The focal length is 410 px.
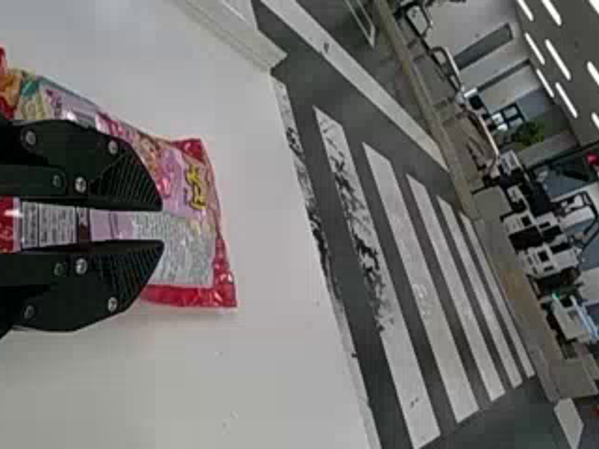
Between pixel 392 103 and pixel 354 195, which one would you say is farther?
pixel 392 103

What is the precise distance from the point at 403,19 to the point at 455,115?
3.217m

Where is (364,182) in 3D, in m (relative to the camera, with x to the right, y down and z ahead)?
(0.491, -0.323, 3.127)

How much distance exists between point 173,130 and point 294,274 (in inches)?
8.93

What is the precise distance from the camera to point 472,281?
4.656 m

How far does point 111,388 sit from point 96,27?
0.358 metres

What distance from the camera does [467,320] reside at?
3808mm

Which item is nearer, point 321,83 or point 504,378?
point 321,83

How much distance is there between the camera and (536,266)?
8031mm

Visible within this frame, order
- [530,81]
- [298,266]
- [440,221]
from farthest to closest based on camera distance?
[530,81]
[440,221]
[298,266]

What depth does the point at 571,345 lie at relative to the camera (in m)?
8.106

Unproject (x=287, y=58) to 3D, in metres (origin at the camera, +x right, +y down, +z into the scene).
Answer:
(-0.090, -1.200, 2.927)

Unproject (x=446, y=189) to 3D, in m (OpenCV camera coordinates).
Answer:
(2.028, -0.481, 5.671)

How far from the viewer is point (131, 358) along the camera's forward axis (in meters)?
0.301

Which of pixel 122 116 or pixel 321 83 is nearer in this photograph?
pixel 122 116

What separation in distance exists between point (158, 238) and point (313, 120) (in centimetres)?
263.7

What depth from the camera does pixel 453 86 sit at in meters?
9.097

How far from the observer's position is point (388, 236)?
3072mm

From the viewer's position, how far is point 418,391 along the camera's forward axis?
7.883ft

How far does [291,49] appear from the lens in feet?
10.124

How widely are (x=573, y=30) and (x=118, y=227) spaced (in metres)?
9.197

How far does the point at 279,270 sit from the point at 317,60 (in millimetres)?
3321

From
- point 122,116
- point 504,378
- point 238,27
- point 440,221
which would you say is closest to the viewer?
point 122,116
